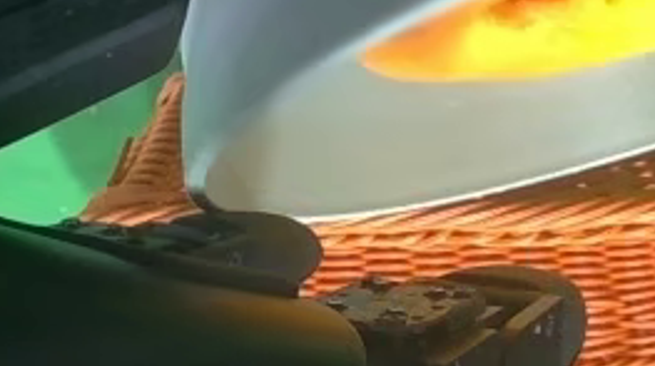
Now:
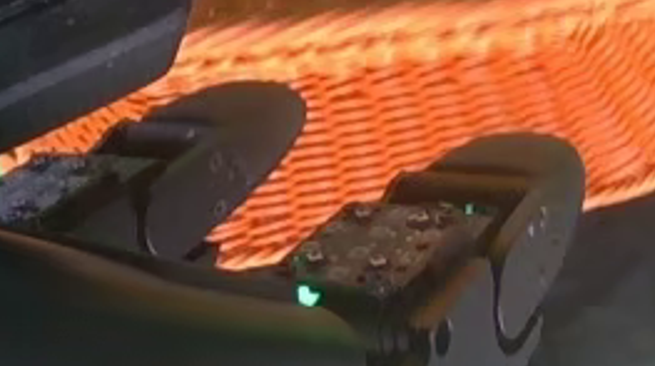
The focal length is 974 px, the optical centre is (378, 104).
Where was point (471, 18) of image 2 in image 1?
[534, 224]
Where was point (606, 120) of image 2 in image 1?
out of view
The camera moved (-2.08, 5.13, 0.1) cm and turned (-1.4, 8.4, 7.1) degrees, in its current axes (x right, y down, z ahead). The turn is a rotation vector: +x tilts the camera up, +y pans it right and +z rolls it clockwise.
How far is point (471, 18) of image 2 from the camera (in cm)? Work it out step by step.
In image 1: (534, 224)
Lens distortion: small
Corrected for the turn = (534, 224) rotated by (1.4, -8.4, -7.1) degrees = (402, 187)
Disparity in y = 187 - 18 = 169 px
Pixels from centre = 187 - 104 = 83 px
Depth = (focal length * move down - pixels from centre * move ahead) / disparity = (974 * 5.13 - 83 * 0.1) / 169 = (4996.62 - 8.3) / 169 = 4988.32 / 169 = 29.5 cm
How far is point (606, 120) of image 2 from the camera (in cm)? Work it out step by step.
In image 1: out of view, so can't triangulate
Depth by eye: about 46.8 cm
